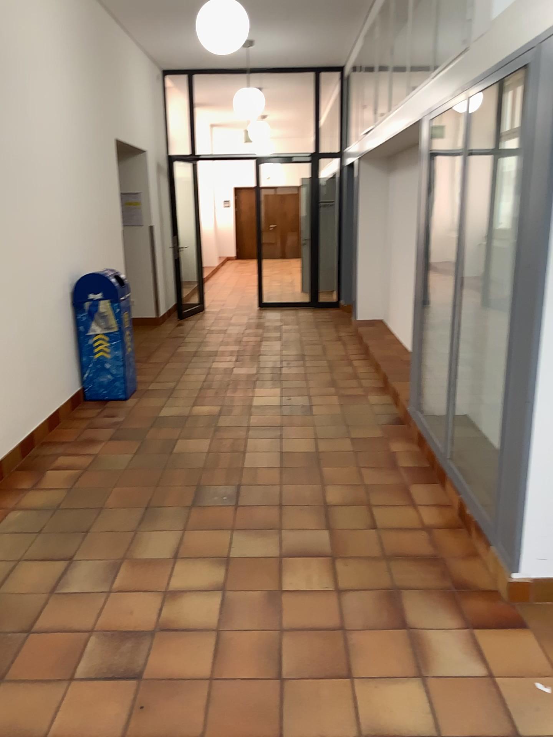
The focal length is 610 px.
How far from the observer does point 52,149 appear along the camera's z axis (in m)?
4.54

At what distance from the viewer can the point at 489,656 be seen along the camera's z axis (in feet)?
7.30

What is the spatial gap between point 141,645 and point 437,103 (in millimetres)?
3459

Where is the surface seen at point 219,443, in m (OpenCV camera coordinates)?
(-0.39, 0.57, 4.19)

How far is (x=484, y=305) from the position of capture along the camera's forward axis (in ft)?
12.4

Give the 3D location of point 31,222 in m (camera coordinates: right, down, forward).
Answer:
(-1.65, -0.94, 4.16)

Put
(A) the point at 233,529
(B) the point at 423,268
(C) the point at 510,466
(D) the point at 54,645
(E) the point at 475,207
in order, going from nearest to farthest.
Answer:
1. (D) the point at 54,645
2. (C) the point at 510,466
3. (A) the point at 233,529
4. (E) the point at 475,207
5. (B) the point at 423,268

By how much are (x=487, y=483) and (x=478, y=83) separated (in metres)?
2.02

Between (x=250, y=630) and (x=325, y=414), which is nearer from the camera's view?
(x=250, y=630)

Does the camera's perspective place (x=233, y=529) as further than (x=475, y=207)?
No

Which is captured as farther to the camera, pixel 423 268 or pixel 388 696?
pixel 423 268

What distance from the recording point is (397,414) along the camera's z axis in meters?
4.73

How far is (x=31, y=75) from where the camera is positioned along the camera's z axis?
162 inches

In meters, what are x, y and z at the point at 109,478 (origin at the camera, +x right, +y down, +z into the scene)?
(-1.00, 0.71, 3.69)

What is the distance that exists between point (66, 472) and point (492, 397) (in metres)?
2.62

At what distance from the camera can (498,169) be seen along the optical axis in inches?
139

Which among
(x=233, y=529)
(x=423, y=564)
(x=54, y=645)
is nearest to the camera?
(x=54, y=645)

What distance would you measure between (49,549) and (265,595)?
43.8 inches

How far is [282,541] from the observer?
9.86 ft

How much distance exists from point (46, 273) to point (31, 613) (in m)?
2.62

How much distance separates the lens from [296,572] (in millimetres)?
2748

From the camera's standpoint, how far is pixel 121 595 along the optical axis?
8.52 ft

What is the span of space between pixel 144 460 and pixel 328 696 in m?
2.19
